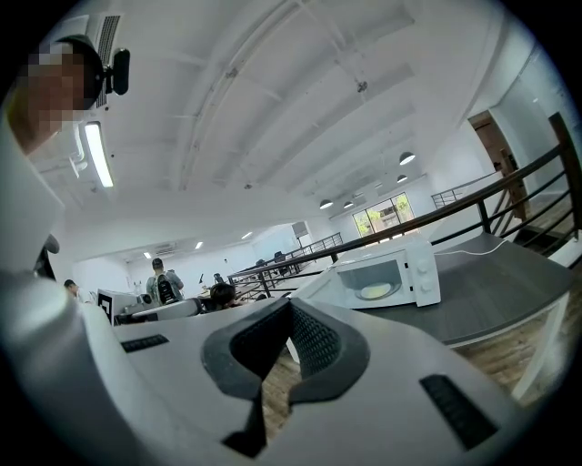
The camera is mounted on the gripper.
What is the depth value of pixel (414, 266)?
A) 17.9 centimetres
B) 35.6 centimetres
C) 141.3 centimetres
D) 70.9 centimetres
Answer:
B)
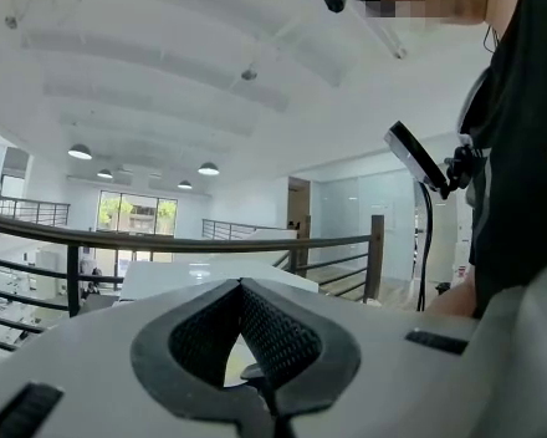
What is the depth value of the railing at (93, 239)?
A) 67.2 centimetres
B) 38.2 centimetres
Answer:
A)
